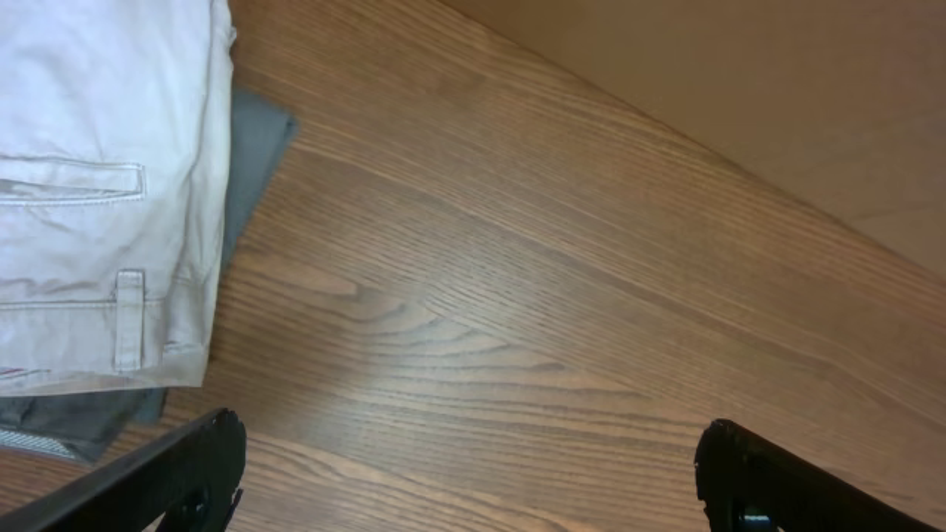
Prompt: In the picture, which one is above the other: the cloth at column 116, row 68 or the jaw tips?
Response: The cloth at column 116, row 68.

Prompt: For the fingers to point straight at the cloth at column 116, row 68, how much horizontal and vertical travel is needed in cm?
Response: Left: 20.4cm and up: 5.5cm.

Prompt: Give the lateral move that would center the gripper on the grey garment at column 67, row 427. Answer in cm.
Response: Left: 23.8cm.

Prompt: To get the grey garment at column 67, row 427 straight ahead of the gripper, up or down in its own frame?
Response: Down.

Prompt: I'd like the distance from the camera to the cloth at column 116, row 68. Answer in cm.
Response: About 27.1cm.

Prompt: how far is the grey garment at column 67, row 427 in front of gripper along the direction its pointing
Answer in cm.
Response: About 13.7cm.

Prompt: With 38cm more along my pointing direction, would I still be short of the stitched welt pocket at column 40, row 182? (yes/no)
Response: No.

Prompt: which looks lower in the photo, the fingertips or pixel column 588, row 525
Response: Pixel column 588, row 525.

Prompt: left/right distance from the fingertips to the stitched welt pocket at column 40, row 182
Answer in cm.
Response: Left: 23.5cm.

